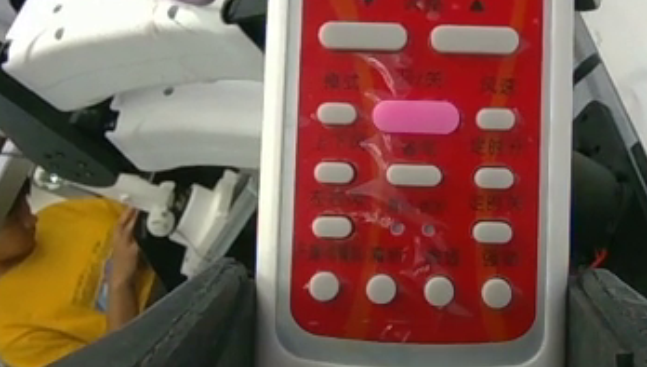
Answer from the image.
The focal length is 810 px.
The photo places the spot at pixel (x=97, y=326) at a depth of two hundred one centimetres.
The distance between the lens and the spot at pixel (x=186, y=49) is forty-one centimetres.
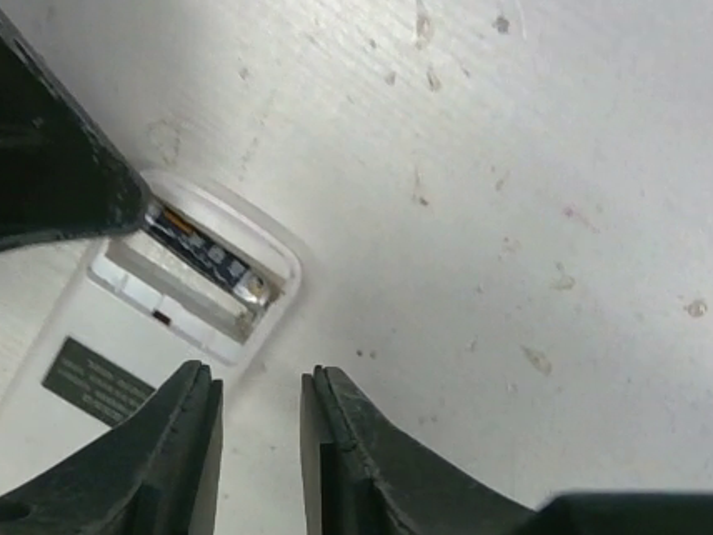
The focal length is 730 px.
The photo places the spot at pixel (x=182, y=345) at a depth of nineteen centimetres.
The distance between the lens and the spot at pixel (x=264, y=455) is twenty-one centimetres.
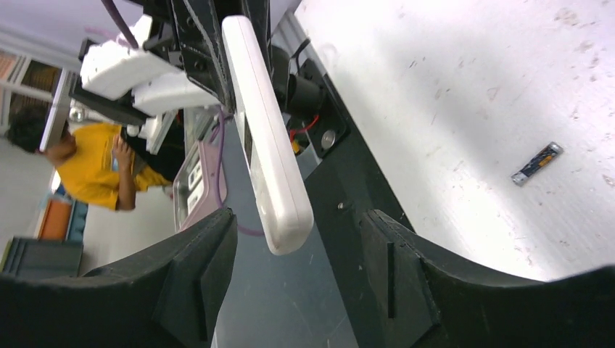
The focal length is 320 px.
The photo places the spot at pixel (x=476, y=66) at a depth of thirty-three centimetres.
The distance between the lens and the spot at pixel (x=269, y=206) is fourteen centimetres.
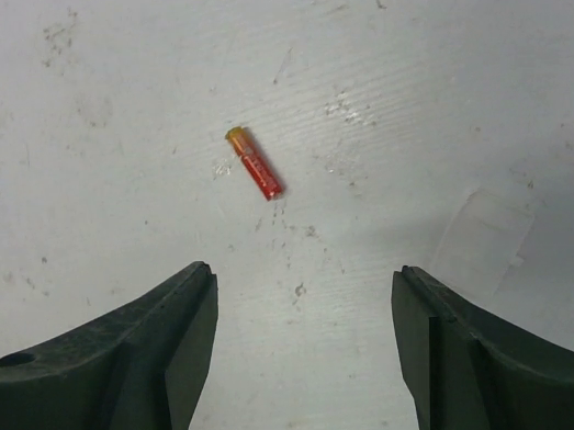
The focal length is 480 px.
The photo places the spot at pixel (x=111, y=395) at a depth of seven centimetres.
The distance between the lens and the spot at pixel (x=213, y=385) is twenty-nine centimetres.
